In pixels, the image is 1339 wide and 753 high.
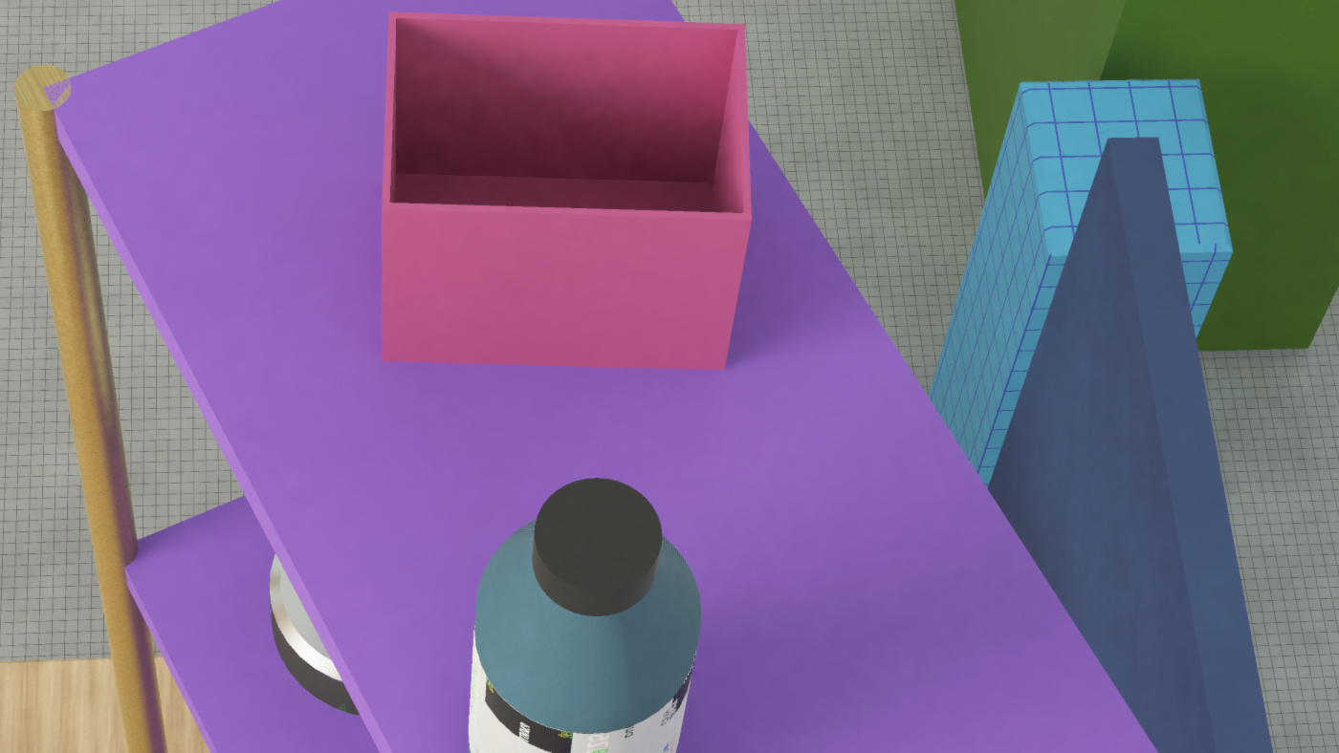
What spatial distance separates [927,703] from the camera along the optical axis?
870 millimetres

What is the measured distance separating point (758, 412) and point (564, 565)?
0.604 ft

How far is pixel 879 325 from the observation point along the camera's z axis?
3.052 feet

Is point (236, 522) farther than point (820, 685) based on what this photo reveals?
Yes

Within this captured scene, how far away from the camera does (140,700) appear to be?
1.31 m

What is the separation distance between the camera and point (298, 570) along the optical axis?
87.5cm

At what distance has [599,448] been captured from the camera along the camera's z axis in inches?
35.52

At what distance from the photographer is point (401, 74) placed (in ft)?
2.94

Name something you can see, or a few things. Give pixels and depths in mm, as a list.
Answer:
- bottle (584, 631): 751 mm

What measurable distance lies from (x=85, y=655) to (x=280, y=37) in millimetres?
1412

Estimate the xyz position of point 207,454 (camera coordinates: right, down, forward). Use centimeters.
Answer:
(-34.9, 5.9, 240.1)

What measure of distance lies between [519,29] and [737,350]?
11.6 cm

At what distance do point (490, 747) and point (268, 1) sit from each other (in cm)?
187.6

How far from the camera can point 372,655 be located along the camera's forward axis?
86.4 centimetres

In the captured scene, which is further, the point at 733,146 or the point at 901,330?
the point at 901,330

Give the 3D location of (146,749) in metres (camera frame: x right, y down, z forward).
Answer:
(-0.222, 0.158, 1.350)

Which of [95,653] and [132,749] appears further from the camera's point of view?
[95,653]

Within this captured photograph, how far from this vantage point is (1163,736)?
1169 mm
